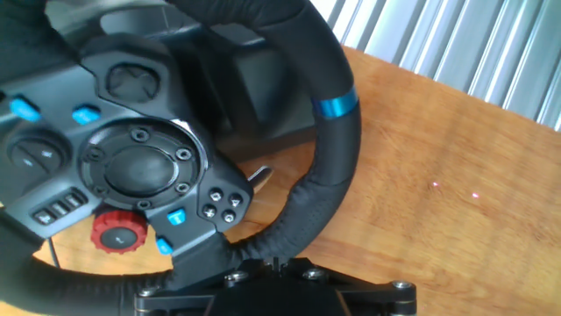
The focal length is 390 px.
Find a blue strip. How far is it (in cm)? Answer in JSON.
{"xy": [334, 108], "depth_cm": 22.4}
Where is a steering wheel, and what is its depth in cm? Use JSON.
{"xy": [108, 143], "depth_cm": 22.8}
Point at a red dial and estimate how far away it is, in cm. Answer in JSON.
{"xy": [119, 231], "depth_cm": 25.9}
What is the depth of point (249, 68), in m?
0.288
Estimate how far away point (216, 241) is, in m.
0.290
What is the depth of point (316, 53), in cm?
19.9
